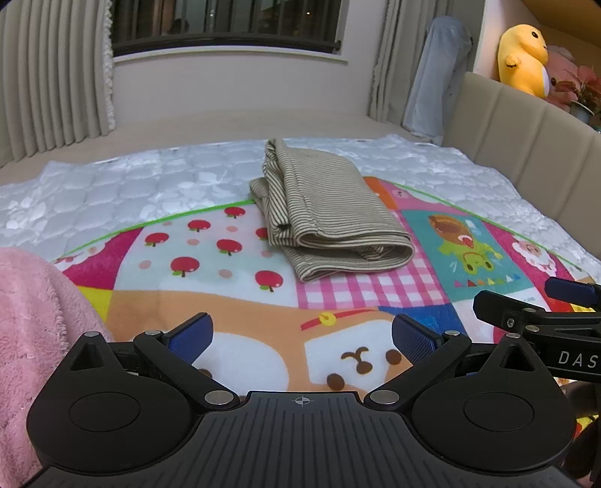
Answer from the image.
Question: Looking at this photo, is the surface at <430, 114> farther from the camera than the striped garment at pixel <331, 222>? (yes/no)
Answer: Yes.

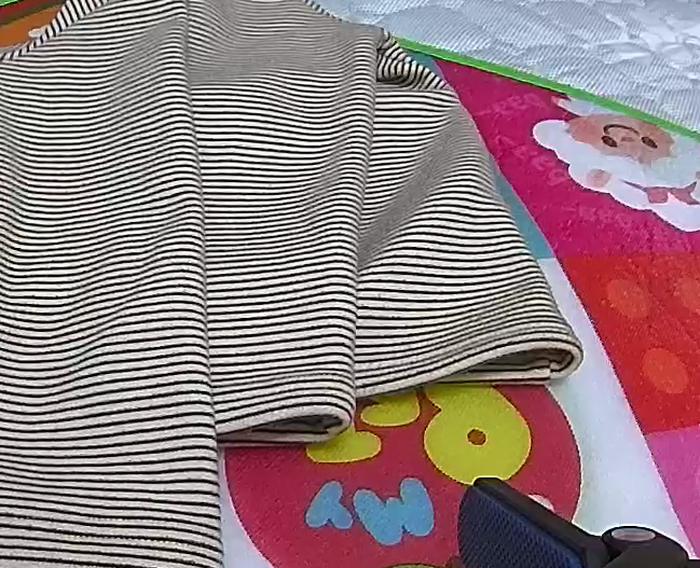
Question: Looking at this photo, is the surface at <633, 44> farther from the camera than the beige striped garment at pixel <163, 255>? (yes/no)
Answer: Yes.

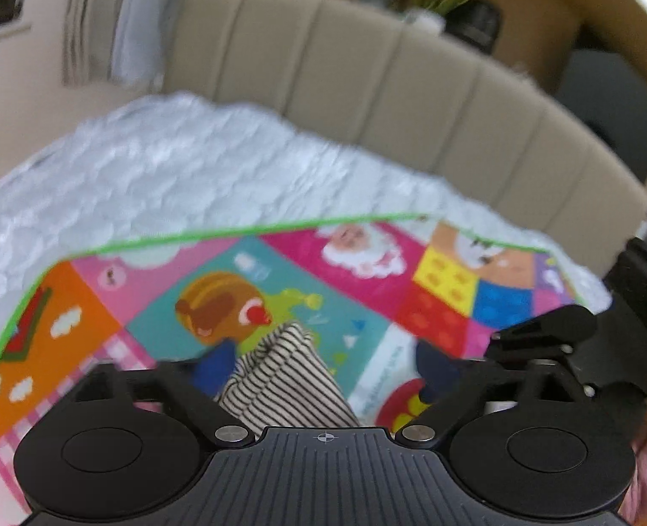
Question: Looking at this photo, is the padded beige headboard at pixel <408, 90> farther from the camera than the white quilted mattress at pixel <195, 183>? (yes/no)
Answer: Yes.

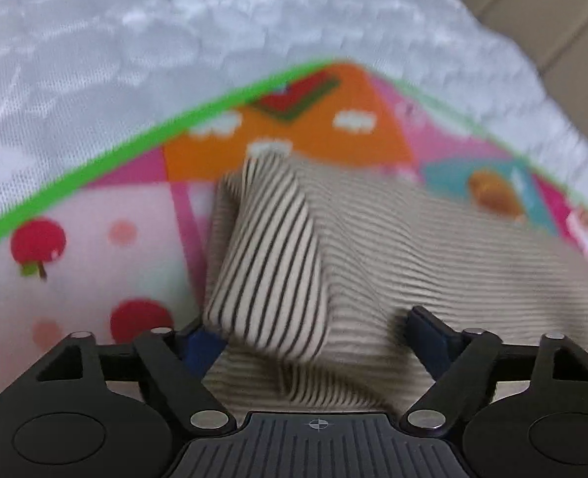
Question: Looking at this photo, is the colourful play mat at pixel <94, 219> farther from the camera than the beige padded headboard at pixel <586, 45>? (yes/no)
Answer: No.

